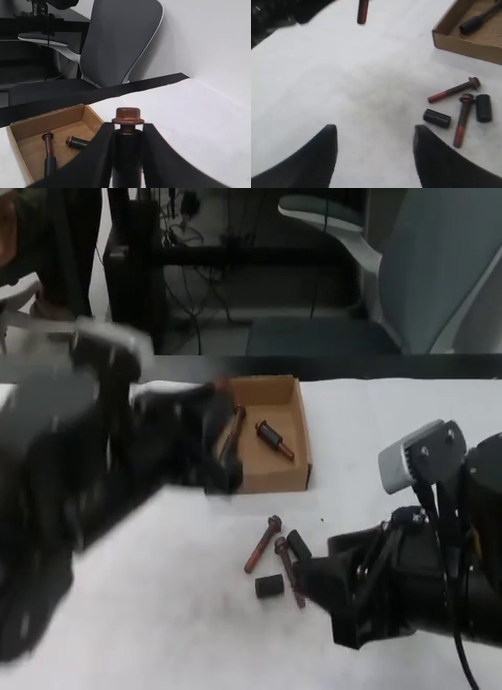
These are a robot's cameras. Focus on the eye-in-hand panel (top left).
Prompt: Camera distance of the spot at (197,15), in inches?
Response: 28.5 inches from the camera.

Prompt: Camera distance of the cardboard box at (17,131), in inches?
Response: 13.9 inches from the camera.

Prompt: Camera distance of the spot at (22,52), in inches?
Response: 85.3 inches from the camera.

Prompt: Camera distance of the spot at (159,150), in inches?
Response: 3.3 inches from the camera.

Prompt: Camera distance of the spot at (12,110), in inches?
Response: 16.5 inches from the camera.

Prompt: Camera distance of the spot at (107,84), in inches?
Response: 38.1 inches from the camera.

